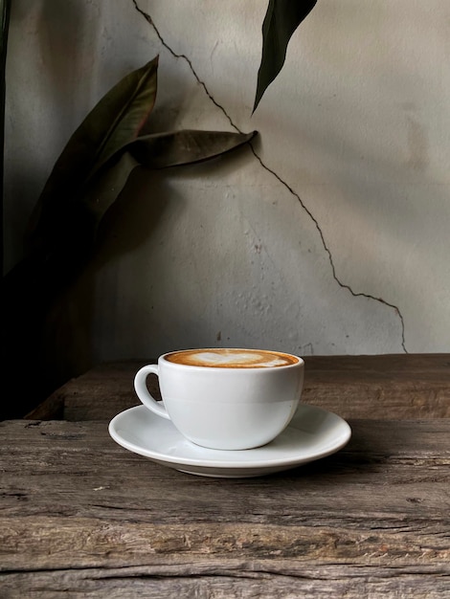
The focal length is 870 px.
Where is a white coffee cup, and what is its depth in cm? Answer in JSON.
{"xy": [226, 394], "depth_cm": 51.6}
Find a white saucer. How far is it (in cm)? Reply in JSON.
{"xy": [232, 463], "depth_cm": 49.2}
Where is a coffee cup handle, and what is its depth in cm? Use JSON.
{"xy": [145, 390], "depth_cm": 58.5}
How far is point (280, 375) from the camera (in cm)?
52.6
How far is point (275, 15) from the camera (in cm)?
58.6
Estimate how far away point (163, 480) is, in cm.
52.1
